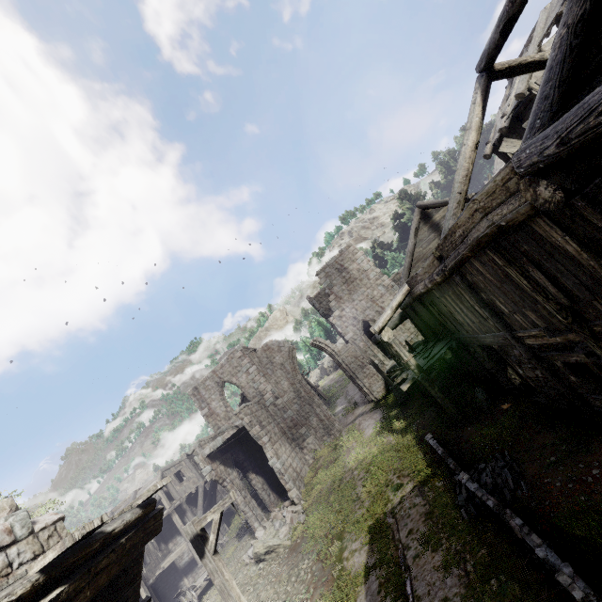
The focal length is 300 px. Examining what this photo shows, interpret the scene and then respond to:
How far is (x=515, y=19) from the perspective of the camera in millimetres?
7336

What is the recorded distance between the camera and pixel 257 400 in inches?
920

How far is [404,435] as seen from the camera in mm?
14625

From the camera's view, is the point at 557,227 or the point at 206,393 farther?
the point at 206,393

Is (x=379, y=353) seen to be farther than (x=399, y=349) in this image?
Yes

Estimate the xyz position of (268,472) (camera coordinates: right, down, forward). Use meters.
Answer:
(-2.50, 13.22, 23.17)

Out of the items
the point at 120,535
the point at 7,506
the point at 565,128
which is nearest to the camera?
the point at 565,128

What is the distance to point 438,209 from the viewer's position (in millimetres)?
17859

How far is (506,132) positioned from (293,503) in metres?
26.6

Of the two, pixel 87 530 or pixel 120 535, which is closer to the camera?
pixel 87 530

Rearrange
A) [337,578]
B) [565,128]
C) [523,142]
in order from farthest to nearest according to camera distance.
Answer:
1. [337,578]
2. [523,142]
3. [565,128]

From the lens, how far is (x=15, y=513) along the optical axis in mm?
6570

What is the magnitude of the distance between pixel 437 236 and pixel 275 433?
1701 centimetres

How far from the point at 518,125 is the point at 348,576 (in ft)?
81.8

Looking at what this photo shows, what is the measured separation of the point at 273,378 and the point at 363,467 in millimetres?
11520

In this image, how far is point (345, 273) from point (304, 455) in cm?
1488

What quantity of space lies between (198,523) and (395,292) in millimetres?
21113

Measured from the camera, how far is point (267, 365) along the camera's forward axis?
2523 centimetres

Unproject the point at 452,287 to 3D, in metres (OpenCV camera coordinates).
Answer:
(4.65, -0.42, 9.21)

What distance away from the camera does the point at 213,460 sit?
19.2 m

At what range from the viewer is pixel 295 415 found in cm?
2380

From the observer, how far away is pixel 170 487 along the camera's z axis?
85.6ft

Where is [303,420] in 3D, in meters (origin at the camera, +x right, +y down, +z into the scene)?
(0.19, 9.44, 23.69)
